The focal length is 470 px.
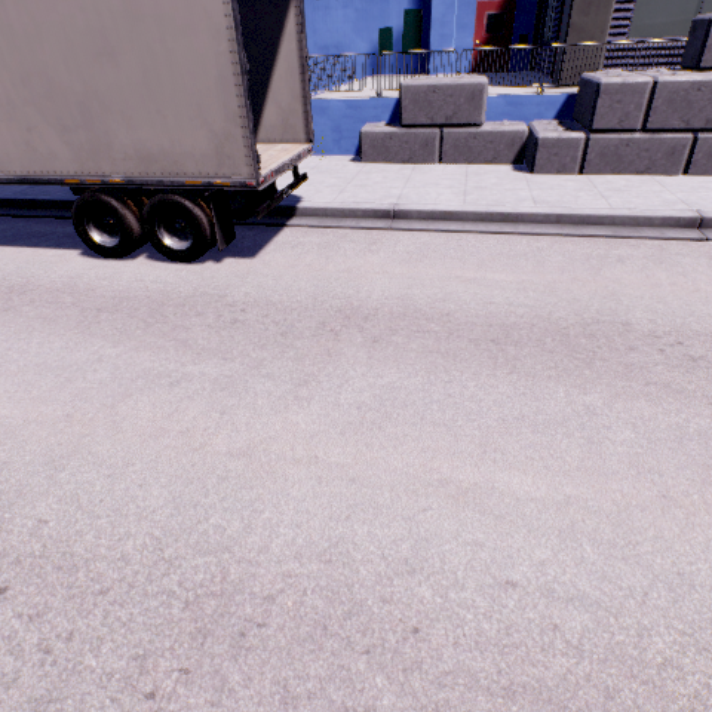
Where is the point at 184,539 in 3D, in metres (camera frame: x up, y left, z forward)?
(-1.25, 1.18, 3.30)

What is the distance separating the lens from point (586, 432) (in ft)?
13.3

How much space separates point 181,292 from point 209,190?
5.16 ft

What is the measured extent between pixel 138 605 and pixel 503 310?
474 centimetres

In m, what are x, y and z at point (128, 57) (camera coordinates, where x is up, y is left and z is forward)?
(3.82, 2.90, 5.84)

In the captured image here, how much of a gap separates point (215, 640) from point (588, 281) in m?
6.00

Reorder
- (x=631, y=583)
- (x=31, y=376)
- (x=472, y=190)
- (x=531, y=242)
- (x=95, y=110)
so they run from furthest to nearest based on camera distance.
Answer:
(x=472, y=190) → (x=531, y=242) → (x=95, y=110) → (x=31, y=376) → (x=631, y=583)

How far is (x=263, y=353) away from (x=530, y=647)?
3585 mm

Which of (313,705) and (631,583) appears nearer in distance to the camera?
(313,705)

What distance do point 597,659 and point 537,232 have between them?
264 inches

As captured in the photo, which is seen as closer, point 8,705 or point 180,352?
point 8,705

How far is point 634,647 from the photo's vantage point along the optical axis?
2667 mm

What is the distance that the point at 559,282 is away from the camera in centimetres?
643

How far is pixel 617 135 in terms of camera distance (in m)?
9.65

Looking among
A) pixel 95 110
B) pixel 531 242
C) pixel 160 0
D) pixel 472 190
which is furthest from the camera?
pixel 472 190

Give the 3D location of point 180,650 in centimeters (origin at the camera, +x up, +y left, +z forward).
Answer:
(-164, 98, 271)

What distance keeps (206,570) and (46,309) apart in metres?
4.92

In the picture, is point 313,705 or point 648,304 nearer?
point 313,705

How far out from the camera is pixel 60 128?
6.56m

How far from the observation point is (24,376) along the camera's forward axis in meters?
4.99

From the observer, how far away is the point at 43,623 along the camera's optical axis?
2.85 m

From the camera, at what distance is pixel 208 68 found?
5.73m

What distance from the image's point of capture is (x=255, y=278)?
6.88 m
